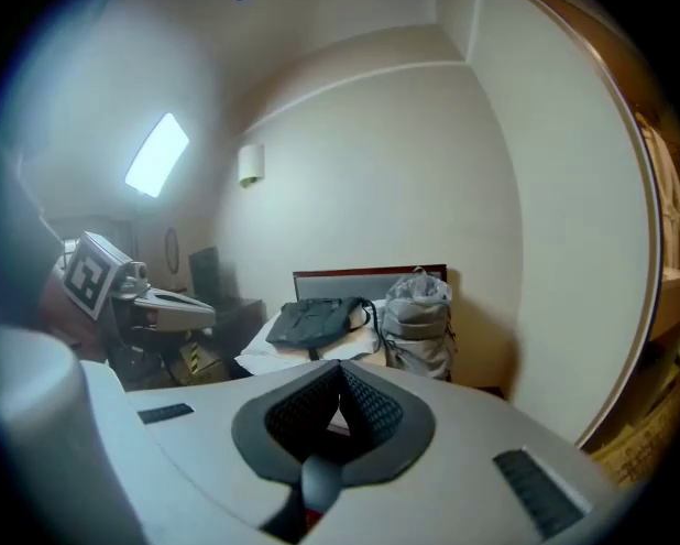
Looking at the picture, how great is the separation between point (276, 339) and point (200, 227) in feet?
5.957

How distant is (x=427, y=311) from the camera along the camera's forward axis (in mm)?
514

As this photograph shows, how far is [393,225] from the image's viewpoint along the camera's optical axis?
81.5cm

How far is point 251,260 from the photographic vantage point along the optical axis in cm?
125.5

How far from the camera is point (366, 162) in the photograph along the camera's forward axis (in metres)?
0.813

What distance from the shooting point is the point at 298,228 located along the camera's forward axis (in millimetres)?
1026

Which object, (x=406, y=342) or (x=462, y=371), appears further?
(x=462, y=371)

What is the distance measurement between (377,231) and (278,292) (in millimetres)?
809

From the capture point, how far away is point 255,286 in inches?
50.27

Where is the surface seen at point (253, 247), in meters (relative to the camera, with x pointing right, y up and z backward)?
(-0.684, 0.202, -1.223)

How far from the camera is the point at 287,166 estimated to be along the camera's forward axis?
100.2 cm

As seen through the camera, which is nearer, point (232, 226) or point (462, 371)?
point (462, 371)

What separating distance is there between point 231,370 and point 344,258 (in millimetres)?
1180

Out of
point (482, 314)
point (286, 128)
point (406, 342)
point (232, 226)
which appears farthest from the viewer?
point (232, 226)

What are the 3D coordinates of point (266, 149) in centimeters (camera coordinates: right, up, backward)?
(-56.0, 95.2, -105.2)

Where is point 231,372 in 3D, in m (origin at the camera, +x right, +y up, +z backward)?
(-0.821, -0.759, -1.012)

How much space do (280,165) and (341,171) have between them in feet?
1.609

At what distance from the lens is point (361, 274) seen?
0.892 m

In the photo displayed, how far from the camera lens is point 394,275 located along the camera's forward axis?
0.819 meters

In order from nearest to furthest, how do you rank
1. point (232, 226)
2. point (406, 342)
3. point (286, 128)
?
point (406, 342) → point (286, 128) → point (232, 226)

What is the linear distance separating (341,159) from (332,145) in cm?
11.8

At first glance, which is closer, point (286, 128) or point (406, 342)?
point (406, 342)

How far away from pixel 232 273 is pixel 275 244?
0.645 meters
